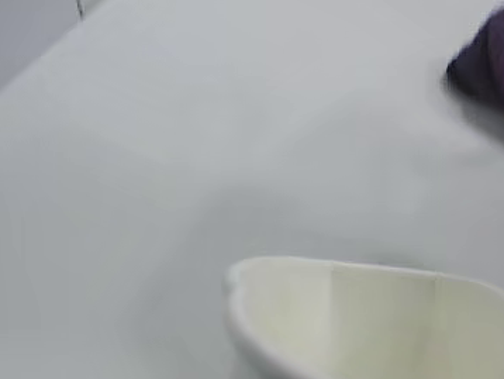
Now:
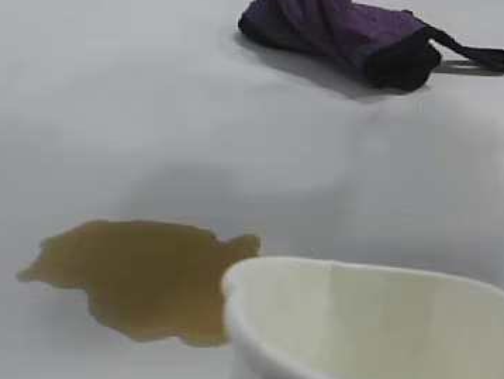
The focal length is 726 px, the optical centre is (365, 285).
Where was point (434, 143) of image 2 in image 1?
out of view
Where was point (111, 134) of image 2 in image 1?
[332, 205]
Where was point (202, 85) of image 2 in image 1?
[408, 143]
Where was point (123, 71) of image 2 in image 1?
[339, 119]
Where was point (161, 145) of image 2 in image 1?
[373, 222]
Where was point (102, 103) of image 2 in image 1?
[323, 163]
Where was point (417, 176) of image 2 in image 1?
out of view
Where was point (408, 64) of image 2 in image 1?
out of view
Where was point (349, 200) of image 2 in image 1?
out of view
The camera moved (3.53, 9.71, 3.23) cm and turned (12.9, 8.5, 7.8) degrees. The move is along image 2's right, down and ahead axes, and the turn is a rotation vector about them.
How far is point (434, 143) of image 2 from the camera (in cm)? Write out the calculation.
Match in image 1: out of view, so can't triangulate
Depth ≈ 28.9 cm
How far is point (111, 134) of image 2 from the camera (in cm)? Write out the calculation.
Match in image 1: (332, 205)
Lens distortion: small
Without the rotation = (332, 205) rotated by (-12.9, -8.5, -7.8) degrees = (223, 382)
Disparity in y = 382 - 134 = 248 px
Pixels from centre = 382 - 285 = 97 px
Depth = (focal length × move down - pixels from centre × move ahead) / disparity = (726 × 9.71 - 97 × 3.23) / 248 = (7049.46 - 313.31) / 248 = 6736.15 / 248 = 27.2 cm
